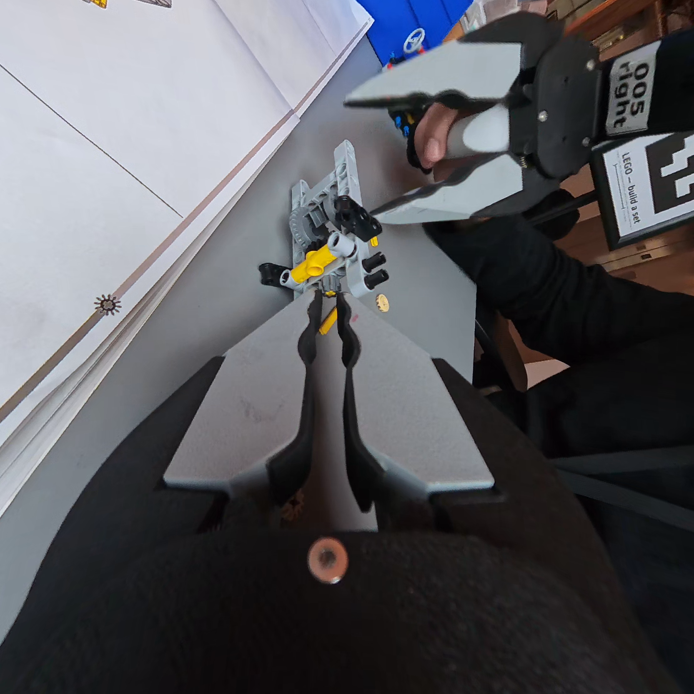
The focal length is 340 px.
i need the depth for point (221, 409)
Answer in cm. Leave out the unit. 7.9
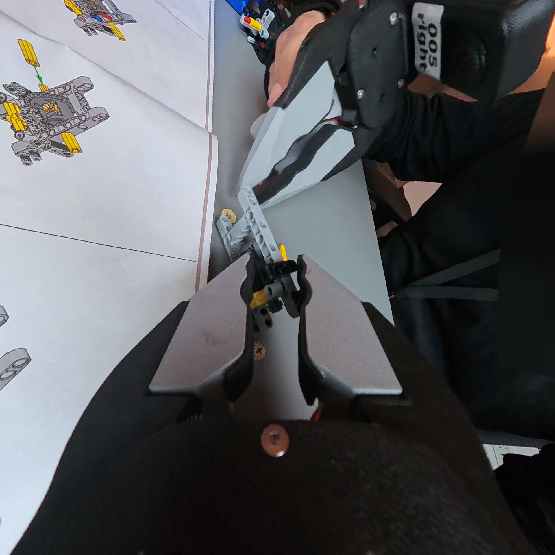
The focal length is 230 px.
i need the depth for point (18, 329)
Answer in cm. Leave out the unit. 9.3
